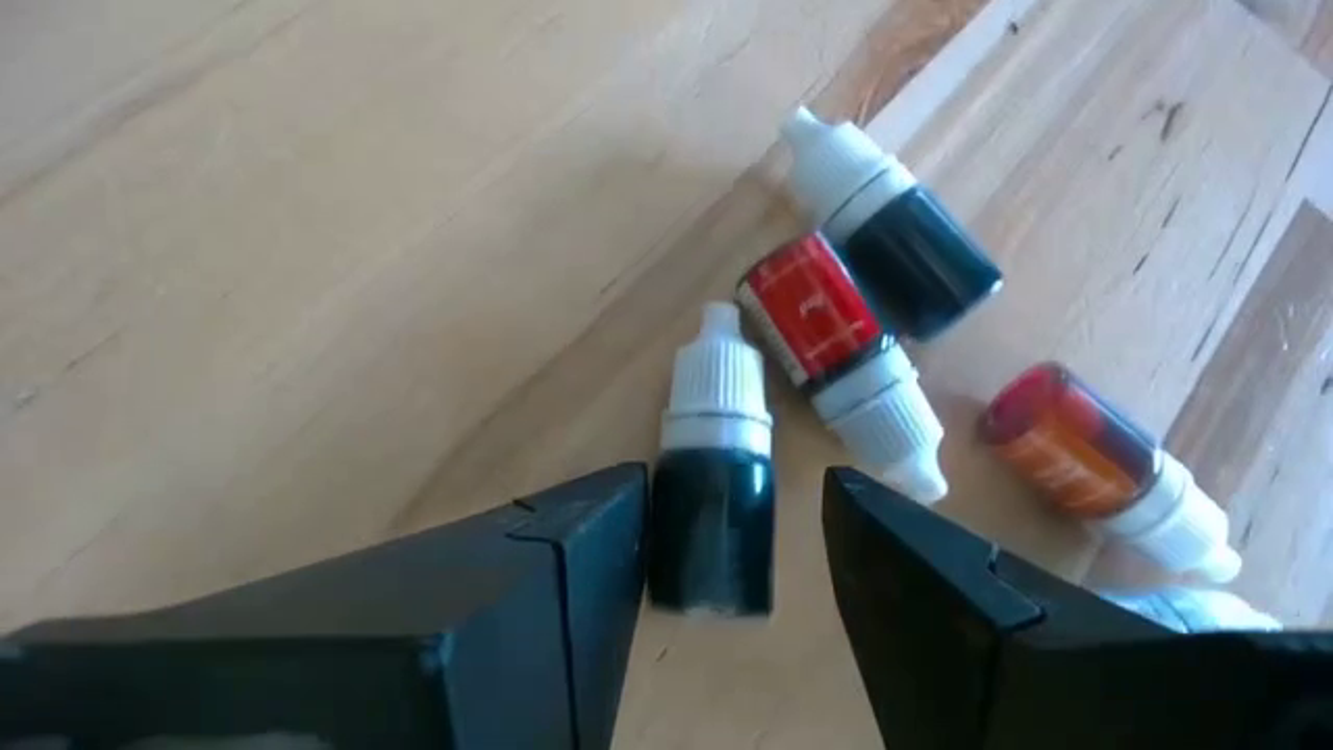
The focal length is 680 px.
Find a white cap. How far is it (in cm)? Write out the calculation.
Pixel: (715, 417)
Edge pixels: (673, 374), (762, 380)
Size in the image = sqrt((762 - 673)^2 + (380 - 374)^2) = 89 px
True size: about 1.4 cm
Distance from the camera = focal length * true size / size in the image = 680 * 1.4 / 89 = 10.7 cm
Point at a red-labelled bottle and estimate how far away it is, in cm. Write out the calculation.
Pixel: (1063, 436)
Edge pixels: (1002, 392), (1235, 574)
Size in the image = sqrt((1235 - 1002)^2 + (574 - 392)^2) = 296 px
True size: about 5.0 cm
Distance from the camera = focal length * true size / size in the image = 680 * 5.0 / 296 = 11.5 cm
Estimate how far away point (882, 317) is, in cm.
11.4
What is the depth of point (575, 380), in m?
0.115
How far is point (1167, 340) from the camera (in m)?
0.143
